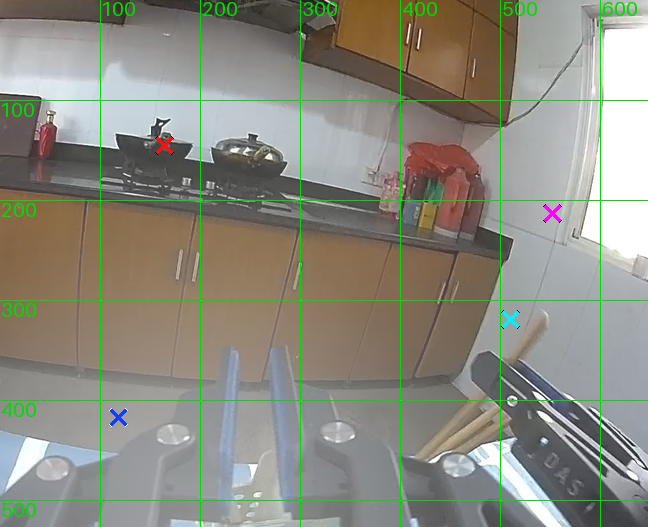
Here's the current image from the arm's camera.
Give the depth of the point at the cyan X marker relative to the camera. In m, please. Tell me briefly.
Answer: Roughly 1.82 m.
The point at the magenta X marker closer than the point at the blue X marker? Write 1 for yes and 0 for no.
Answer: 0
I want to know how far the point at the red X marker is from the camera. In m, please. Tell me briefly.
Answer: 1.25 m or so.
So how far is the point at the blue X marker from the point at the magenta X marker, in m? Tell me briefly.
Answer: Close to 2.04 m.
